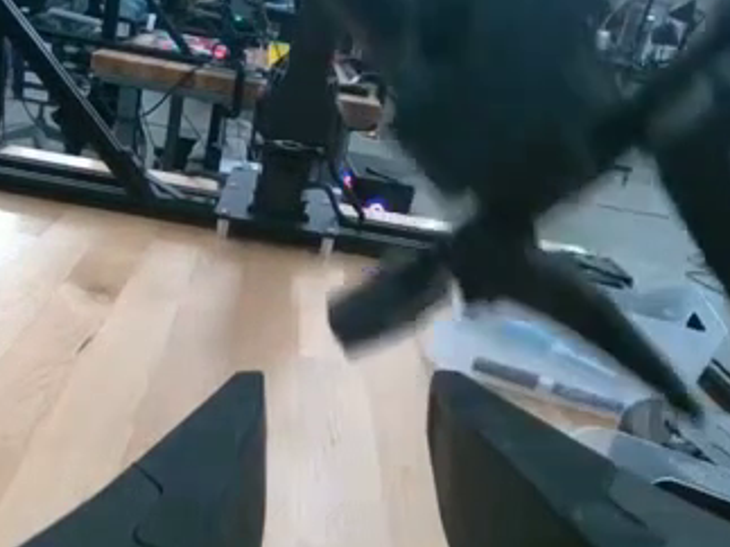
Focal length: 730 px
Pixel (353, 437) has a depth from the camera of 481 millimetres.
Pixel (206, 313) and pixel (35, 55) are 393 millimetres apart.
The vector from pixel (548, 500) to pixel (89, 306) has a length of 550 millimetres.
The camera is separated from pixel (35, 55) by 770 millimetres.
As the crow flies, pixel (353, 437) to pixel (520, 261) is 250 millimetres.
In camera coordinates, pixel (89, 306) has a depth of 567 millimetres.
Given pixel (89, 374) and pixel (206, 313), the farther one from the lens is pixel (206, 313).
Of pixel (548, 500) and pixel (520, 261), nearest the camera position is pixel (548, 500).
